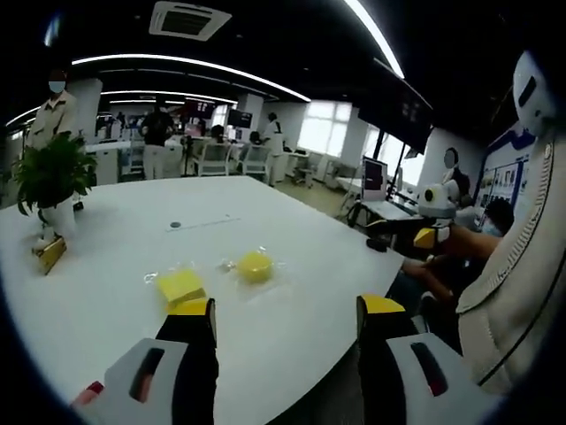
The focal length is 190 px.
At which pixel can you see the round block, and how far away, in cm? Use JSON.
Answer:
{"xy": [255, 265], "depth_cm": 42.9}

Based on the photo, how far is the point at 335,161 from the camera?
5.04 metres

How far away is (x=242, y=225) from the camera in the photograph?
0.68 meters

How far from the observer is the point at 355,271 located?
1.794 ft

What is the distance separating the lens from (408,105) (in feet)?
2.45

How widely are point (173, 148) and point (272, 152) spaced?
6.367ft

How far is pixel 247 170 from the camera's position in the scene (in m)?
3.16

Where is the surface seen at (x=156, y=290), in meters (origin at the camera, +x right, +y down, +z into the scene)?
(-0.279, 0.169, 0.308)

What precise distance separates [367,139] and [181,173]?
4.67 meters

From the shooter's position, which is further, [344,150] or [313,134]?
[313,134]

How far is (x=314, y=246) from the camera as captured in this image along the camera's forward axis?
0.64 metres

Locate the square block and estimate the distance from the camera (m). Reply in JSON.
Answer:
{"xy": [179, 286], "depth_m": 0.301}

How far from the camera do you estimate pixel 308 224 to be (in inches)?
31.96

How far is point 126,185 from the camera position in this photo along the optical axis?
0.75 meters

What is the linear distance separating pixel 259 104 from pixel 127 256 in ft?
23.43

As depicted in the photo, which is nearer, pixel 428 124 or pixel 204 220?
pixel 204 220

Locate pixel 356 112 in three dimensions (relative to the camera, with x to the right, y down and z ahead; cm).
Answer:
(203.7, -287.8, 461.5)

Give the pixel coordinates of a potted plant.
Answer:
[54,177]

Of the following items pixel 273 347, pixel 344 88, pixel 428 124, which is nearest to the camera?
pixel 273 347

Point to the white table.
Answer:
(115,230)

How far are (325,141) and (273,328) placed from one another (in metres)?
5.74

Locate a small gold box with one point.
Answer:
[49,254]
